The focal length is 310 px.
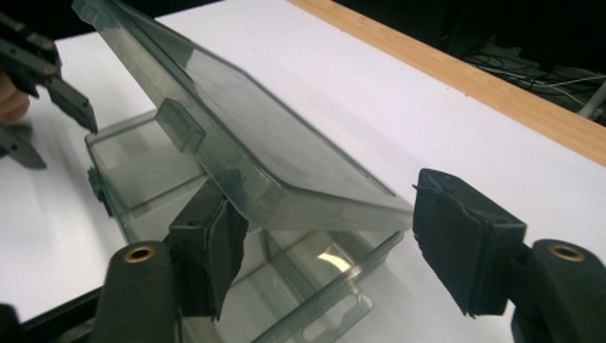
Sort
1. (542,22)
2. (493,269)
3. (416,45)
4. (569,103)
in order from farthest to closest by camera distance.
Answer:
(542,22)
(569,103)
(416,45)
(493,269)

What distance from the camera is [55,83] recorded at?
0.693 feet

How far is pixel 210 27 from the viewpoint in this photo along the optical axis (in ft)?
1.442

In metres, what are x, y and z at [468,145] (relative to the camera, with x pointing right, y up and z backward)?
(0.151, 0.025, -0.281)

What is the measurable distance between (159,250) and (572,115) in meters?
0.439

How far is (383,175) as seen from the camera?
10.06 inches

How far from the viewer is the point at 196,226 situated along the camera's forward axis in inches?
2.62

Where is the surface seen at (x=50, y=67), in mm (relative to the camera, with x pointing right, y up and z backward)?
(-176, 73, -216)

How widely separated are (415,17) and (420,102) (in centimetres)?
126.2

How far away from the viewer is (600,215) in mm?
232

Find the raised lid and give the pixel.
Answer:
(236, 129)

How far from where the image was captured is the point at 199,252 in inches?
2.59

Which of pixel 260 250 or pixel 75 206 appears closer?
pixel 260 250

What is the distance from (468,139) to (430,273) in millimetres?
146

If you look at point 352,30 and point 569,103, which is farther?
point 569,103

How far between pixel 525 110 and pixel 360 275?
0.998 ft

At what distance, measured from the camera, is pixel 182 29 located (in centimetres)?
43.4

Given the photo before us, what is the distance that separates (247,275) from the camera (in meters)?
0.196
